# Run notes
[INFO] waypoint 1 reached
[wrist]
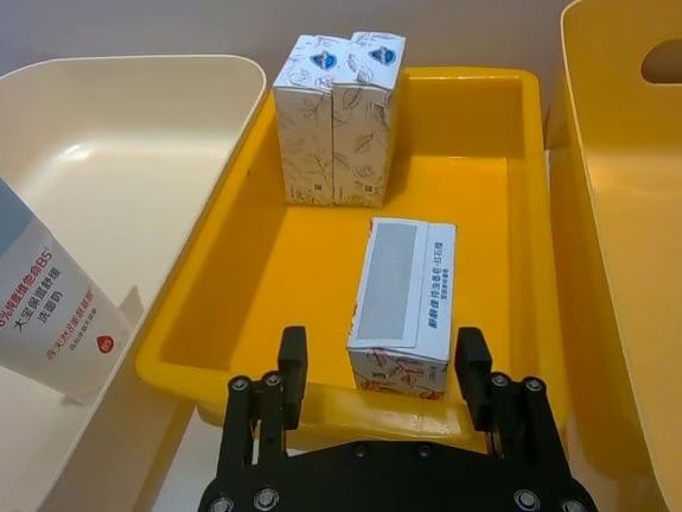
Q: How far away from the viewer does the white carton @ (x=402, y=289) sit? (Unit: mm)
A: 168 millimetres
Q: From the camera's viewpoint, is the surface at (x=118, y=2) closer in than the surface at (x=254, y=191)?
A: nope
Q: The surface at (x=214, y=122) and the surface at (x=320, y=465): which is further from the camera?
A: the surface at (x=214, y=122)
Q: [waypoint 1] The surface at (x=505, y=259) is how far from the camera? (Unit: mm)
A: 293 millimetres
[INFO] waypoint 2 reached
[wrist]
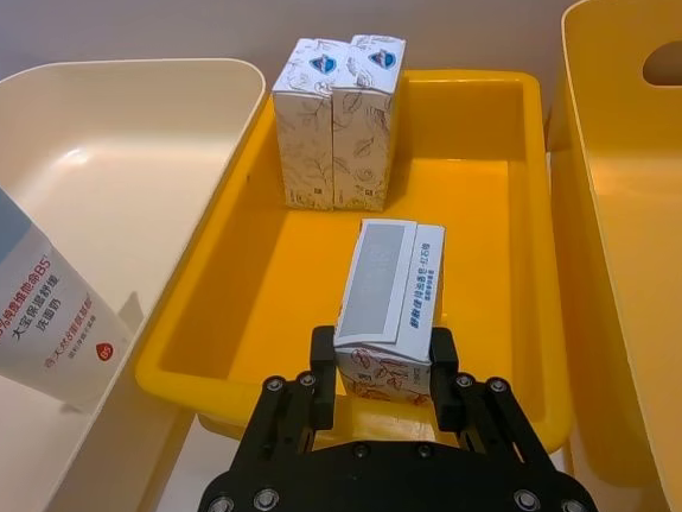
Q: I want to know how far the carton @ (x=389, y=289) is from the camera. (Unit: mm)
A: 169 millimetres
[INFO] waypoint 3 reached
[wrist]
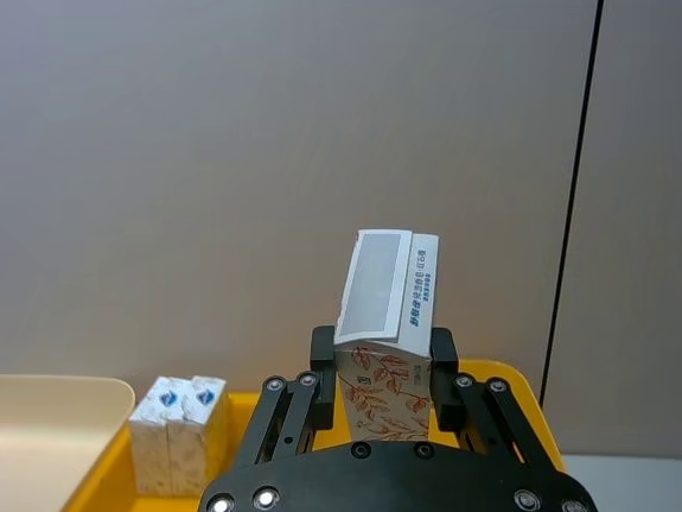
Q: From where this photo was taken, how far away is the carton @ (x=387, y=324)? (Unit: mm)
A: 157 millimetres
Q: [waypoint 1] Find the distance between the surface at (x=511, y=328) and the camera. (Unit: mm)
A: 260 millimetres
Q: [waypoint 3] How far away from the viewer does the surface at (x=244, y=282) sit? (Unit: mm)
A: 446 millimetres
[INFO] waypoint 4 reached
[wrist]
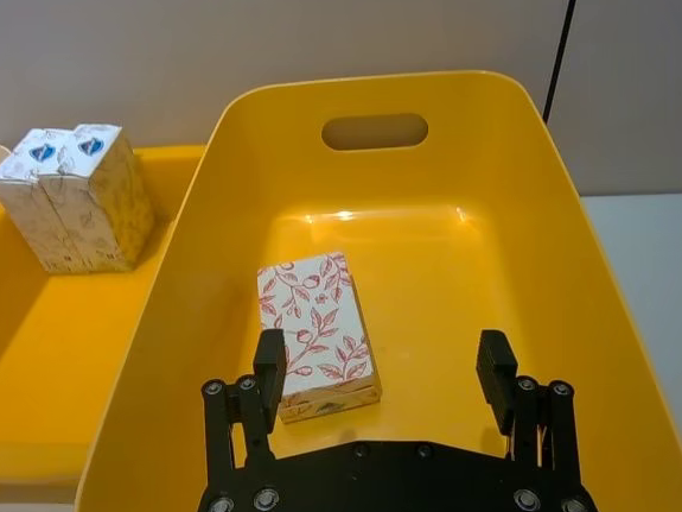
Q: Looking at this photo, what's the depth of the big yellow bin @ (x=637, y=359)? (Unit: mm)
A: 174 millimetres
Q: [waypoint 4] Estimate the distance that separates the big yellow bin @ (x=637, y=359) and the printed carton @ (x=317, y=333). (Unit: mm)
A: 169 millimetres
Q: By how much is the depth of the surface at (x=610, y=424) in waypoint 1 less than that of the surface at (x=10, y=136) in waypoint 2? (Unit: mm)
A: 248 millimetres
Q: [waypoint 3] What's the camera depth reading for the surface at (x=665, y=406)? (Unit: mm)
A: 448 millimetres
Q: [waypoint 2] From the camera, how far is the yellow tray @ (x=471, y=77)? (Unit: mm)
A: 306 millimetres
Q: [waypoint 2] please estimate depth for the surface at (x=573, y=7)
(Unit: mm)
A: 253 millimetres
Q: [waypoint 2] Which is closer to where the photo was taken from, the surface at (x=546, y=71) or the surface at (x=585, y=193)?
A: the surface at (x=585, y=193)
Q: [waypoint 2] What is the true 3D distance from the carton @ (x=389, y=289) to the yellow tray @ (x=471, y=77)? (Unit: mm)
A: 202 millimetres
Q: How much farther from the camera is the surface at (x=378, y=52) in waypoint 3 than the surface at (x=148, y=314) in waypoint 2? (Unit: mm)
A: 135 millimetres
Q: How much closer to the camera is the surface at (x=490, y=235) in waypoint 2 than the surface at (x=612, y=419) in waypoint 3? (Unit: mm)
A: 155 millimetres
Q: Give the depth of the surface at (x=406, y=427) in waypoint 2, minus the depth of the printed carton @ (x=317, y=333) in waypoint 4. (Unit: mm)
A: -112 millimetres
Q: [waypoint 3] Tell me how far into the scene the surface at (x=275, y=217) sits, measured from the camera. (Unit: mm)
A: 413 millimetres
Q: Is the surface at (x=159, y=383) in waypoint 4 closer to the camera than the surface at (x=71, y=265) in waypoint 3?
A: yep
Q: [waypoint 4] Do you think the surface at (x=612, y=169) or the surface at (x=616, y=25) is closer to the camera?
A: the surface at (x=616, y=25)
